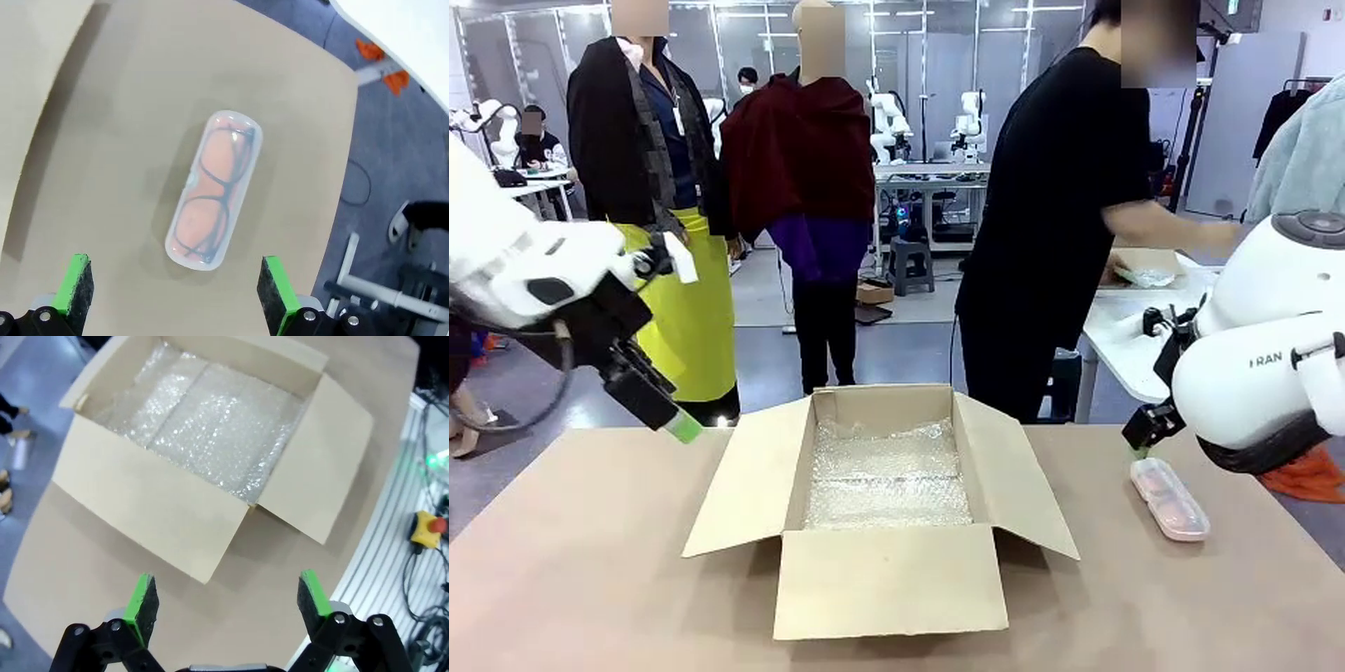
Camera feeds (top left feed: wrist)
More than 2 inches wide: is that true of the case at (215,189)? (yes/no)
Yes
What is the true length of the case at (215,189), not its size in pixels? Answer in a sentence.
The span of the case at (215,189) along its longest direction is 6.9 inches.
